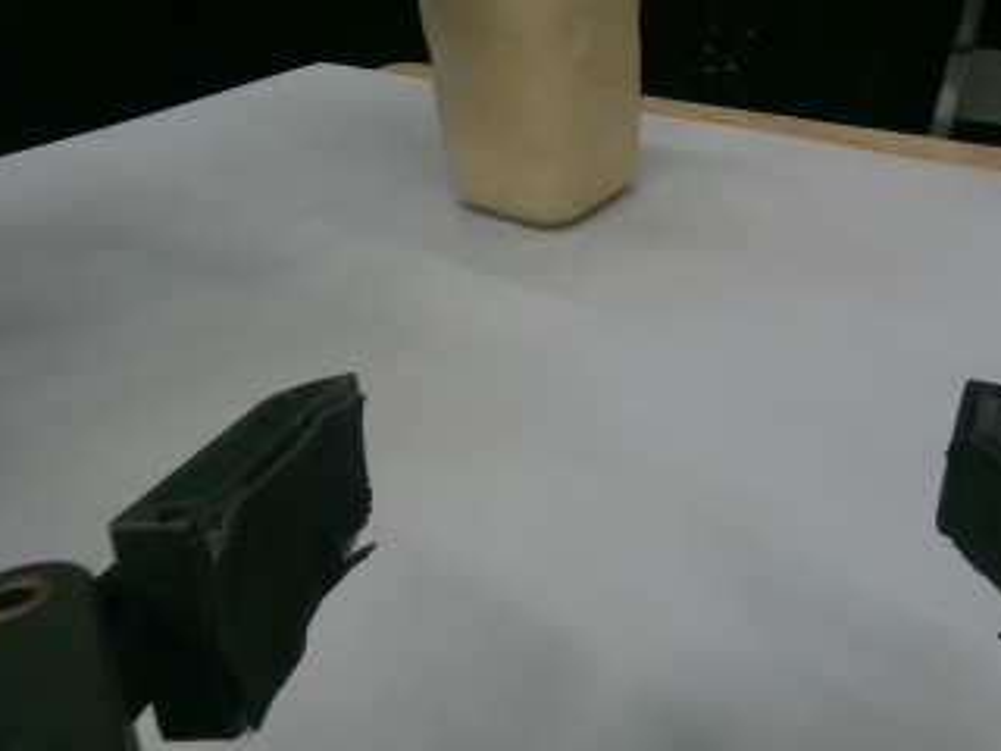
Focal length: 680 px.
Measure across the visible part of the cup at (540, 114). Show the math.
True size ≈ 9.9 cm
Opposite edges: (439, 114), (639, 114)
Size in pixels = 639 - 439 = 200 px
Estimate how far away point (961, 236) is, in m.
0.315
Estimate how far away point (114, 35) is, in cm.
75.0
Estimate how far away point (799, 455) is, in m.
0.210
